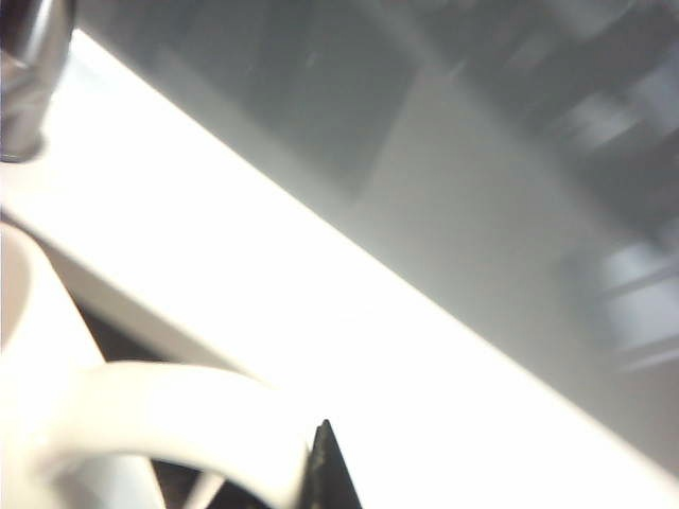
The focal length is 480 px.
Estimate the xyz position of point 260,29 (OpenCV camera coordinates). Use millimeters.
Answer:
(-54, -142, 308)

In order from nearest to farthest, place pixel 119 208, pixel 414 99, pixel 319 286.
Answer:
pixel 414 99 < pixel 119 208 < pixel 319 286

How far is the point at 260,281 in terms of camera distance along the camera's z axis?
1.329ft

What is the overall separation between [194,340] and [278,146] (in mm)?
155

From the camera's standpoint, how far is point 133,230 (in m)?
0.36

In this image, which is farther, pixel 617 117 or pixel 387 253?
pixel 387 253

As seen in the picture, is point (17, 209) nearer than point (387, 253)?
Yes

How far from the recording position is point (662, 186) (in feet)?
0.99

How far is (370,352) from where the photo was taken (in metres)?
0.44

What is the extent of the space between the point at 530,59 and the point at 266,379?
10.95 inches

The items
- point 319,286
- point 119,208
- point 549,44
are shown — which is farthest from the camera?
point 319,286

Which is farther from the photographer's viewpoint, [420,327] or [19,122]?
[420,327]

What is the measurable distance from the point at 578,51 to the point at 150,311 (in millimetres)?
313

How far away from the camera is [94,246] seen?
33.7cm

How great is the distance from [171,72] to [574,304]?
353 millimetres

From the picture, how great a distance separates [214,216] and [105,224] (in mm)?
84

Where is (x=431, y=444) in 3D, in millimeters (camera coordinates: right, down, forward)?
(76, 169, 427)

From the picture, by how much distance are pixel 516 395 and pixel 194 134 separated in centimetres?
36.6

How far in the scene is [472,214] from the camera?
35.5 cm

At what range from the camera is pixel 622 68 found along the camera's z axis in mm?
268

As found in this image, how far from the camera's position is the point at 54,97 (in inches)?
14.71

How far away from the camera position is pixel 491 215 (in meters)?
0.35

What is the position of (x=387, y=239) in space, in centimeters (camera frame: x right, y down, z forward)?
(3.4, -1.1, 39.3)
